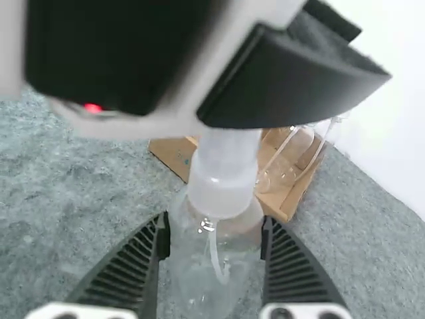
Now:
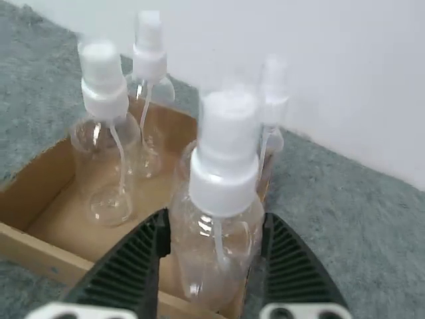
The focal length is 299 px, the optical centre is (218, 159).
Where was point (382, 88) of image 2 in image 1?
[414, 132]
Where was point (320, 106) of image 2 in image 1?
[364, 135]
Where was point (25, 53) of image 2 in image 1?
hidden
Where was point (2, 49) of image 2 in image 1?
hidden
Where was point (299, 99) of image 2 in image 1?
[350, 125]
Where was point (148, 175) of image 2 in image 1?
hidden
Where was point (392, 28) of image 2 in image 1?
out of view
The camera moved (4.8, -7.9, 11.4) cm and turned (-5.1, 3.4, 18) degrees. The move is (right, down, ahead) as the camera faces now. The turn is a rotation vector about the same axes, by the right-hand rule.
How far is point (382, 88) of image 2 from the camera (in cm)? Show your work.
Match in image 1: (414, 132)
Lens distortion: small
Without the rotation = (414, 132) rotated by (5.1, -3.4, -18) degrees = (372, 51)
Parallax in y = 51 - 88 = -37 px
Pixels from centre = 51 - 159 = -108 px
Depth = (focal length · move down - pixels from centre · move ahead) / parallax = (299 · (-7.9) - (-108) · 11.4) / (-37) = (-2362.1 - (-1231.2)) / (-37) = -1130.9 / (-37) = 30.6 cm
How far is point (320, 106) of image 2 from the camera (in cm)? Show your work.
Match in image 1: (364, 135)
Lens distortion: small
Without the rotation = (364, 135) rotated by (5.1, -3.4, -18) degrees = (327, 68)
Parallax in y = 68 - 106 = -38 px
Pixels from centre = 68 - 159 = -91 px
Depth = (focal length · move down - pixels from centre · move ahead) / parallax = (299 · (-7.9) - (-91) · 11.4) / (-38) = (-2362.1 - (-1037.4)) / (-38) = -1324.7 / (-38) = 34.9 cm
